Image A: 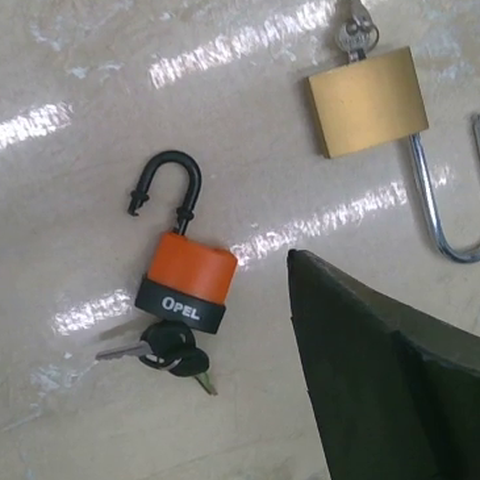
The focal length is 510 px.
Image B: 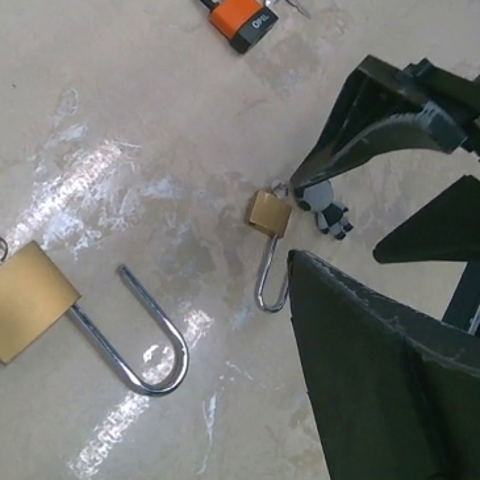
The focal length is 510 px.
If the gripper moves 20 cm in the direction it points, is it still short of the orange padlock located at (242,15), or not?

Yep

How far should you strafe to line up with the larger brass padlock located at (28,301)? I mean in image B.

Left 6.8 cm

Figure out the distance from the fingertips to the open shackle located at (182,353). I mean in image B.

19.6 cm

